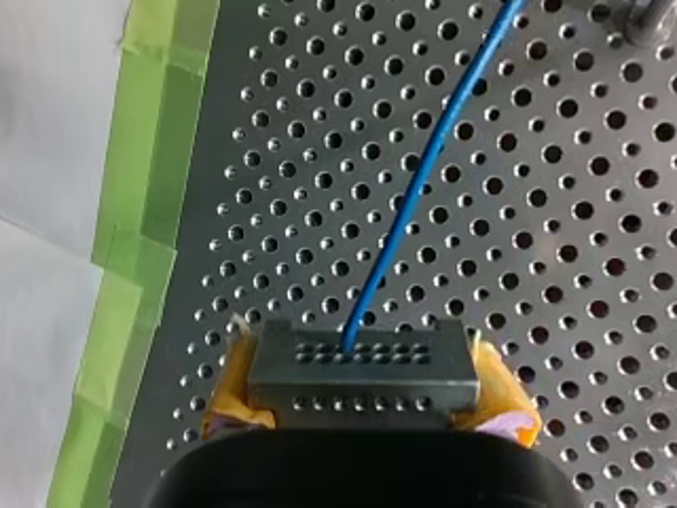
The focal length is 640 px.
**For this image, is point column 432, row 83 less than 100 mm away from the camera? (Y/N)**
N.

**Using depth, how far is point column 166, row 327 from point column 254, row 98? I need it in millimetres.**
135 mm.

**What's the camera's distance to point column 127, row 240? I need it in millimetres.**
358 mm.

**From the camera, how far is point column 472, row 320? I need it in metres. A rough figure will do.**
0.30 m.

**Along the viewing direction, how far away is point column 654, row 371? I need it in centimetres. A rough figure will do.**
28 cm.

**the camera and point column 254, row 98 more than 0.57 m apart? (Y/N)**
N.

